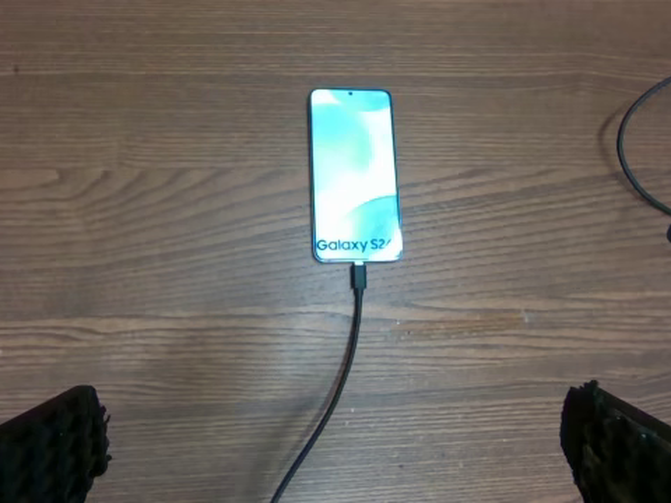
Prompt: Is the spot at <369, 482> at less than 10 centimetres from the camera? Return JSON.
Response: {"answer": false}

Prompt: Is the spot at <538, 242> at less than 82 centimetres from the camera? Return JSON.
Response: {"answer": true}

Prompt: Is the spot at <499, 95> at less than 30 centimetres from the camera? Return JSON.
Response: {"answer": false}

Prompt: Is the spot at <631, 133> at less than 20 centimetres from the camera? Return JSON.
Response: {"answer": false}

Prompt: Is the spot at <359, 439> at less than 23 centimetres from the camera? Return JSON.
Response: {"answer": false}

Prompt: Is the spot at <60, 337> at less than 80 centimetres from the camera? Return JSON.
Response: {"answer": true}

